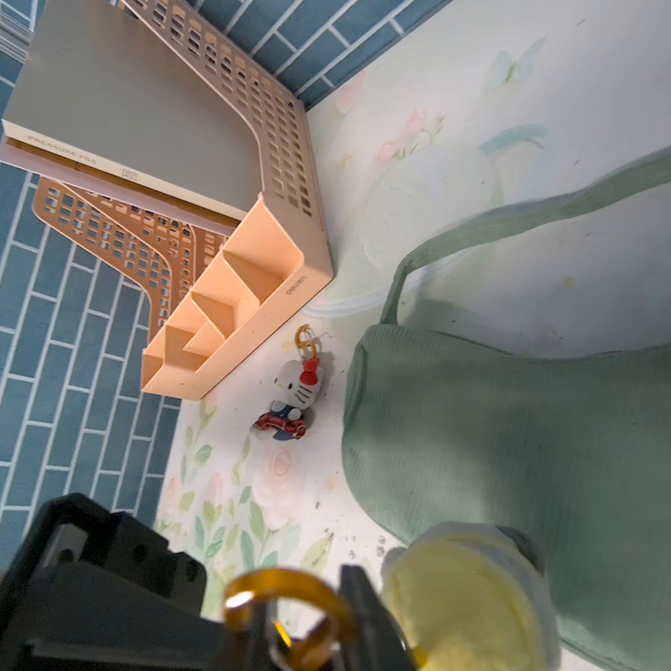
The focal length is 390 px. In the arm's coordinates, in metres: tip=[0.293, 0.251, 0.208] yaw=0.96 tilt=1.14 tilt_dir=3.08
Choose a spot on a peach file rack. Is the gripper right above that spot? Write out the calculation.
Peach file rack: at (269, 268)
Going straight down, the gripper lands at: (573, 567)
Offset right in the image ≈ -0.238 m
Offset up in the image ≈ 0.298 m
Image right, in the arm's axes = (cos(yaw), sin(yaw)) = (cos(0.96), sin(0.96)) = (0.574, 0.819)
Image up, in the arm's axes = (-sin(yaw), cos(yaw)) = (-0.819, 0.574)
Move = offset right · image right + offset up · image up = -0.238 · (0.574, 0.819) + 0.298 · (-0.819, 0.574) = (-0.381, -0.024) m
New position = tip + move = (0.293, 0.251) + (-0.381, -0.024) = (-0.088, 0.227) m
Distance to move = √((-0.381)² + (-0.024)²) = 0.382 m
Lined up (within 0.02 m)? 0.382 ≥ 0.02, so no
